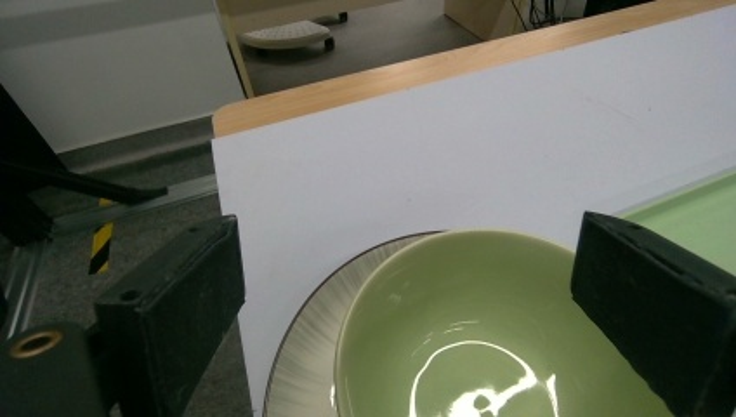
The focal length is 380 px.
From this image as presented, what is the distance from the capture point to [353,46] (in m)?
1.744

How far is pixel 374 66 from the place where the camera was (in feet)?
5.223

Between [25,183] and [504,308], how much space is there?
130.7 cm

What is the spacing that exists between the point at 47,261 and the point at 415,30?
1705 mm

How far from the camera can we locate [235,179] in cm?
30.5

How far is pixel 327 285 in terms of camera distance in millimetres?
200

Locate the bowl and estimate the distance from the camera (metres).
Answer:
(469,330), 0.191 metres

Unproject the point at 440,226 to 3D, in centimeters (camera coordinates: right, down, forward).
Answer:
(5.1, 1.3, 26.1)

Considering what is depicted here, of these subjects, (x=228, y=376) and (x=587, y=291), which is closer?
(x=587, y=291)

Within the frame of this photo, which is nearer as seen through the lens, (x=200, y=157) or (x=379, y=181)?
(x=379, y=181)

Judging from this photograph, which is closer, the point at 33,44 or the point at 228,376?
the point at 228,376

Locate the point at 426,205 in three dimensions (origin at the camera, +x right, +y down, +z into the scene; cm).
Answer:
(4.4, -0.1, 27.5)

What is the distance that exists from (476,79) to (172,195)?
982 millimetres

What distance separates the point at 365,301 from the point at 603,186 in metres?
0.225

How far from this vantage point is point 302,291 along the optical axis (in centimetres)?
23.2

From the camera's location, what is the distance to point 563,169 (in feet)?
0.967

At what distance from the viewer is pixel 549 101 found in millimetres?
360

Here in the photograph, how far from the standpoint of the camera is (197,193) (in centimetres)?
109.4
